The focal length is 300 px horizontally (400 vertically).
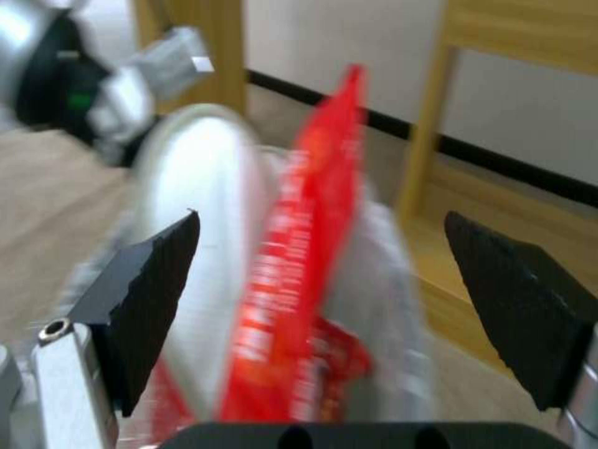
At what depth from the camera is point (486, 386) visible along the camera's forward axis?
52.1cm

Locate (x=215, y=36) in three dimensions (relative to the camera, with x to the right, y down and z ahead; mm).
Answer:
(-252, -422, 891)

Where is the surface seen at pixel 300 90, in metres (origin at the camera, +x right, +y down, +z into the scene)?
(0.004, -0.422, 1.254)

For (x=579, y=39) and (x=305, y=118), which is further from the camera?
(x=305, y=118)

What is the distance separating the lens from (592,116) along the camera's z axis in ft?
2.66

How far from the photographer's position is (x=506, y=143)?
0.94 meters

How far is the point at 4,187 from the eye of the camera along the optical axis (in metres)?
0.88

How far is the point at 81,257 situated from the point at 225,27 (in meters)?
0.63

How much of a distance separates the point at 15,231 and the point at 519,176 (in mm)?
1451

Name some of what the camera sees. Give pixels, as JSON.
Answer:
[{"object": "wrapper", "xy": [311, 249]}]

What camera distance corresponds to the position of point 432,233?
0.63m

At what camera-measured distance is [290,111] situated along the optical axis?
1223mm

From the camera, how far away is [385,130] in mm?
1124

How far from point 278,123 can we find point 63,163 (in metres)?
0.73

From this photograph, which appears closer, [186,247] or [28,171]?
[186,247]

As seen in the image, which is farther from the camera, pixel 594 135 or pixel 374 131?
pixel 374 131

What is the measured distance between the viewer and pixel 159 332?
90mm

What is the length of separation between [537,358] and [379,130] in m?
1.13
